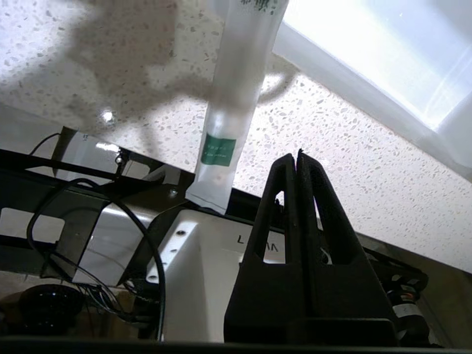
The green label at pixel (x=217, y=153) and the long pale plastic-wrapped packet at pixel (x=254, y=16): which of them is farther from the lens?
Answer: green label
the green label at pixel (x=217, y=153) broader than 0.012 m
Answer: Yes.
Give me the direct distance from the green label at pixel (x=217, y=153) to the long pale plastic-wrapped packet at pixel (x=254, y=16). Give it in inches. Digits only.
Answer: 4.3
